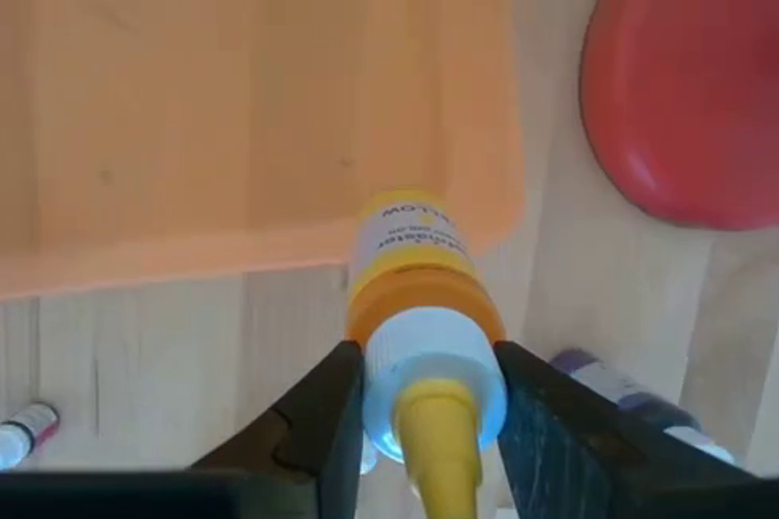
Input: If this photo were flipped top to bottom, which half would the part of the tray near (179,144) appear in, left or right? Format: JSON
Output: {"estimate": "left"}
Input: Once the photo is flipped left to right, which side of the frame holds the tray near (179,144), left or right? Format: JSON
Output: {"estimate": "right"}
